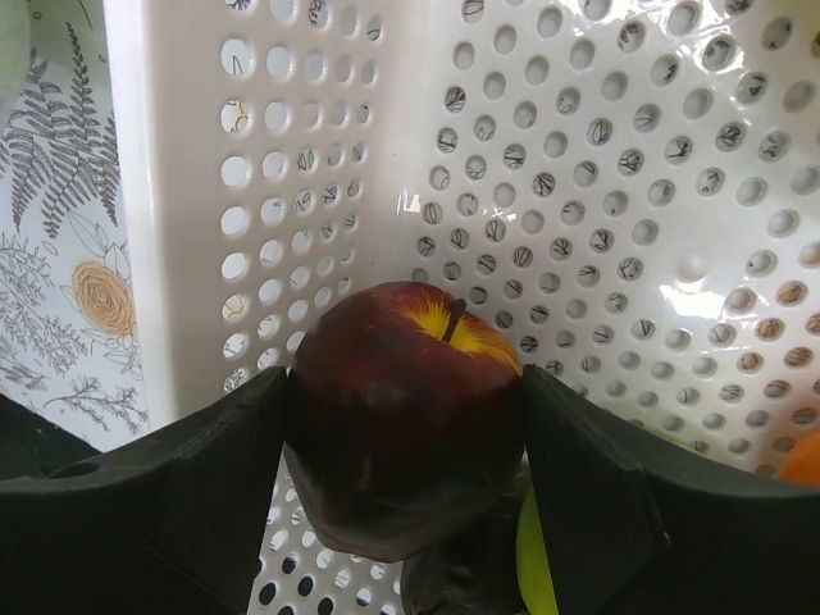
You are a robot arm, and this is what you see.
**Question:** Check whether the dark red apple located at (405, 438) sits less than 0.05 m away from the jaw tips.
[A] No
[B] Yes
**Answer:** [B]

